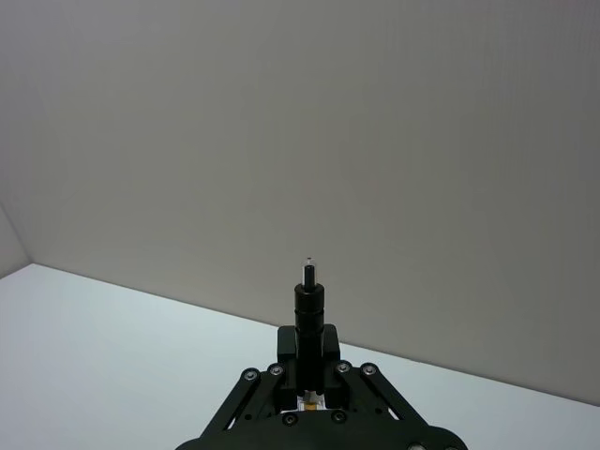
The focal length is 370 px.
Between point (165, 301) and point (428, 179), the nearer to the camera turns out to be point (428, 179).
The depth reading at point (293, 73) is 30.8 centimeters.
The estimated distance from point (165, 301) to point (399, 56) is 48.3 centimeters.
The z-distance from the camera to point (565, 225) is 26.5 centimeters.
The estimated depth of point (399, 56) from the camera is 26.2 centimeters.
